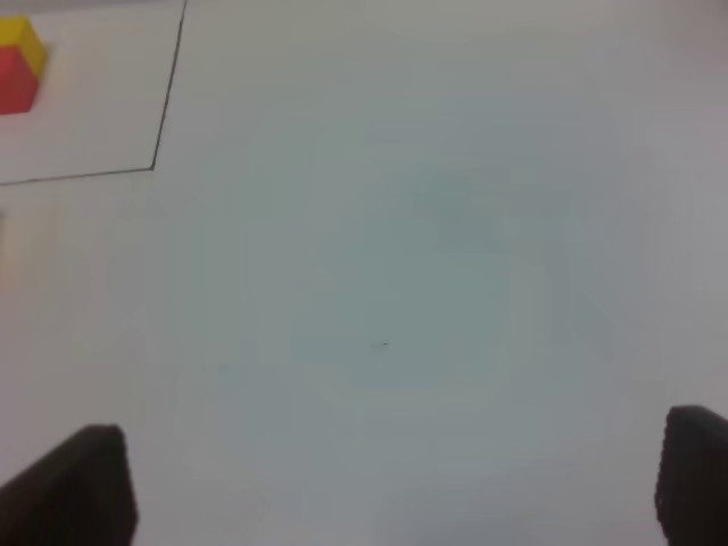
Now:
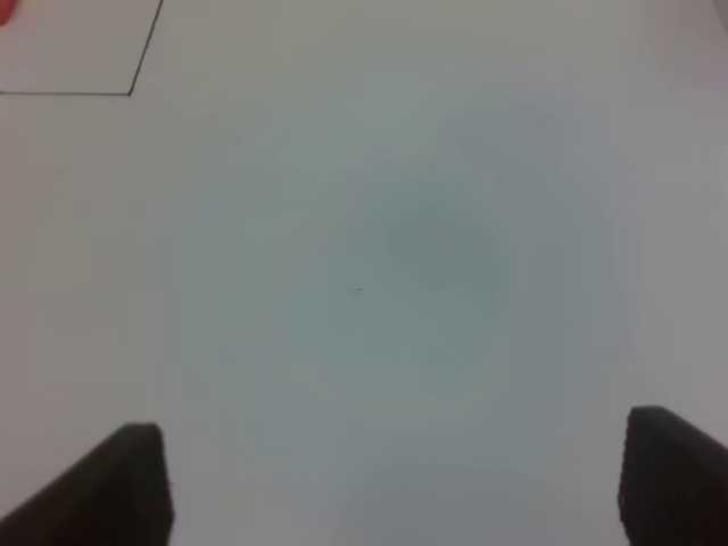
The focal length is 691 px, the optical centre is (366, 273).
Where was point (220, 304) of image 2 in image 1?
[255, 373]
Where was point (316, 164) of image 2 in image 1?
[335, 218]
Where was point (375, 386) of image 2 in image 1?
[411, 443]
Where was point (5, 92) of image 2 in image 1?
[36, 180]
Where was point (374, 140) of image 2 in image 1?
[389, 187]
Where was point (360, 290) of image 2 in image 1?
[387, 345]
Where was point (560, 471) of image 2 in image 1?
[600, 516]
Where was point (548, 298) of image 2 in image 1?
[575, 335]
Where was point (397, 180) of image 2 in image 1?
[415, 226]
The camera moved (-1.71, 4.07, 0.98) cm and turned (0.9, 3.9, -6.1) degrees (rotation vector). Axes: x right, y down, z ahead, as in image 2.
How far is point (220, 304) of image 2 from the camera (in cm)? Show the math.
Match in image 1: (255, 373)
Lens distortion: small
Without the rotation = (255, 373) rotated by (-0.9, -3.9, 6.1) degrees = (195, 370)
Disparity in y = 370 - 304 = 66 px
Pixels from centre = 370 - 273 = 97 px
Depth = (focal length · move down - pixels from centre · move ahead) / disparity = (691 · 4.07 - 97 · 0.98) / 66 = (2812.37 - 95.06) / 66 = 2717.31 / 66 = 41.2 cm
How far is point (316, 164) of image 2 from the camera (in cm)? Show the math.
Match in image 1: (335, 218)
Lens distortion: small
Without the rotation = (335, 218) rotated by (-0.9, -3.9, 6.1) degrees = (293, 223)
Disparity in y = 223 - 164 = 59 px
Pixels from centre = 223 - 273 = -50 px
Depth = (focal length · move down - pixels from centre · move ahead) / disparity = (691 · 4.07 - (-50) · 0.98) / 59 = (2812.37 - (-49)) / 59 = 2861.37 / 59 = 48.5 cm
